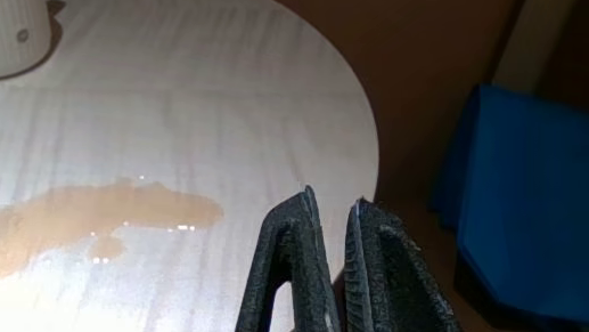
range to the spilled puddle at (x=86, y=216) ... 0.43 metres
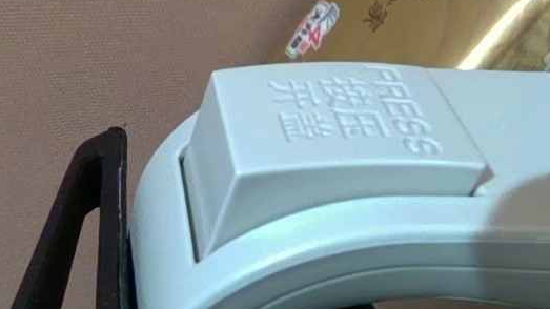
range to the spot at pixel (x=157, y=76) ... 0.31 metres
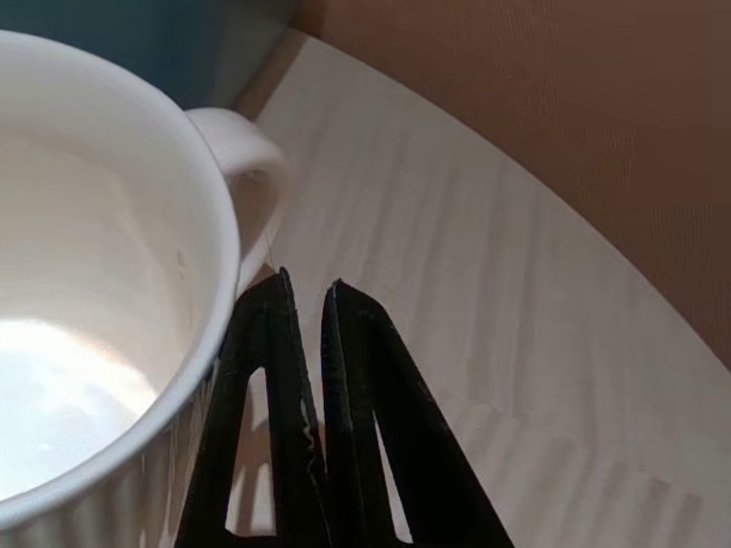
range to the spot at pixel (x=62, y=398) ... 0.16 metres
